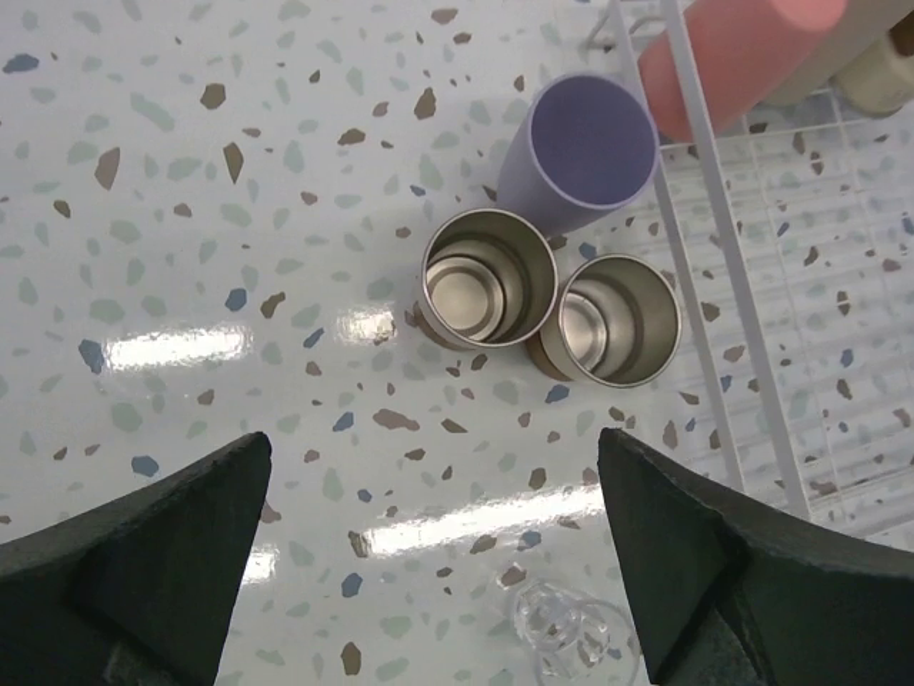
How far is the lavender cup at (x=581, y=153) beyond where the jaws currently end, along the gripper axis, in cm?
24.8

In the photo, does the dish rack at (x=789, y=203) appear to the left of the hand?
No.

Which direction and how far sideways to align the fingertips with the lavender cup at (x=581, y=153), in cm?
8.4 to the right

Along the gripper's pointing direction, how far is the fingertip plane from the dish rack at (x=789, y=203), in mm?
306

